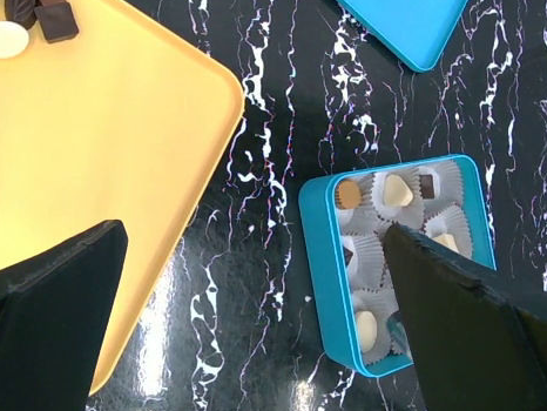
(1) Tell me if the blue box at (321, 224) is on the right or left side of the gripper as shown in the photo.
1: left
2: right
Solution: 2
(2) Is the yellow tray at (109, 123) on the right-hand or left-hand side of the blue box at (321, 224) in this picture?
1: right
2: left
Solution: 2
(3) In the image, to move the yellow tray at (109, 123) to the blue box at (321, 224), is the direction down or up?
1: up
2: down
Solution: 2
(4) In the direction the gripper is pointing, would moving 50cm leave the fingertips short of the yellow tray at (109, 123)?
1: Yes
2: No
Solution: 2
